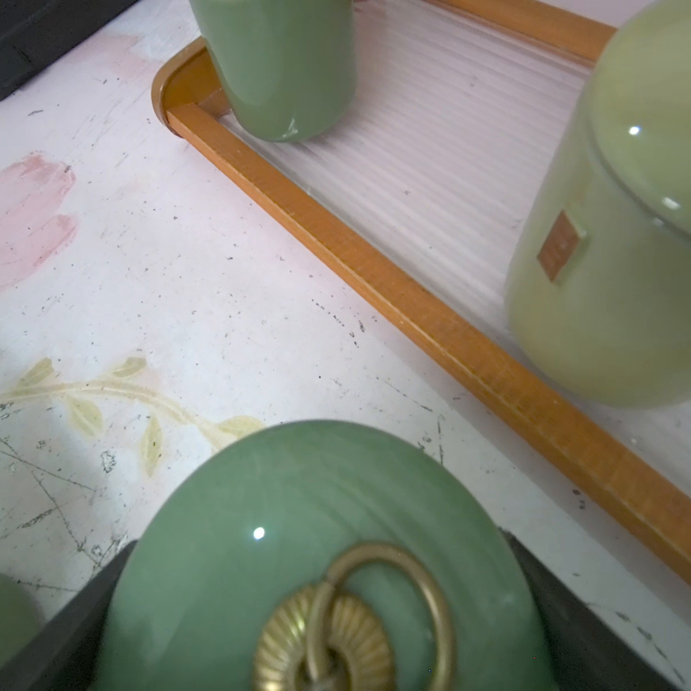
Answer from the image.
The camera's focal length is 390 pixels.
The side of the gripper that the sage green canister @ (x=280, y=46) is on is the left.
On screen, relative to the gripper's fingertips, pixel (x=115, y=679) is lower.
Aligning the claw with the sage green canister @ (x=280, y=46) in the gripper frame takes 2 cm left and 12 cm up.
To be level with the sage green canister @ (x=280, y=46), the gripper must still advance 14 cm.
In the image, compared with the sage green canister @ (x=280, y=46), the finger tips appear lower.
